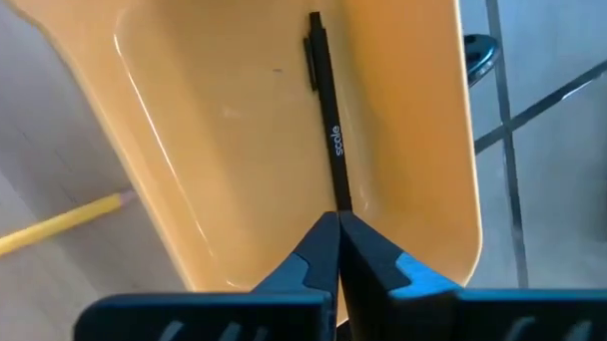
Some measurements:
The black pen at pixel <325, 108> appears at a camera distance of 20cm.
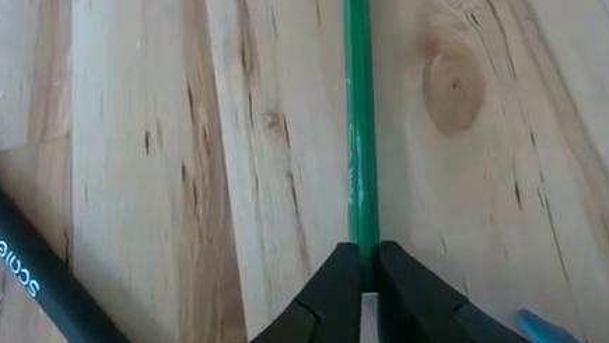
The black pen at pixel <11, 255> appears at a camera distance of 12cm.
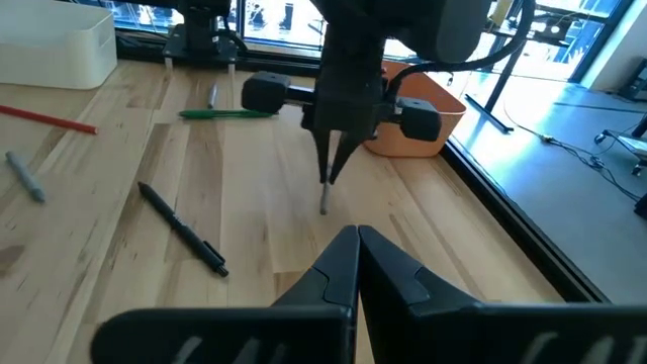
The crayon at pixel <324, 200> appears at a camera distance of 36cm.
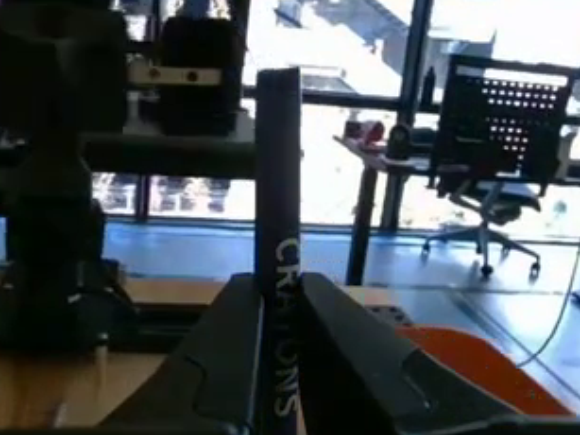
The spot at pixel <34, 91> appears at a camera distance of 28cm.
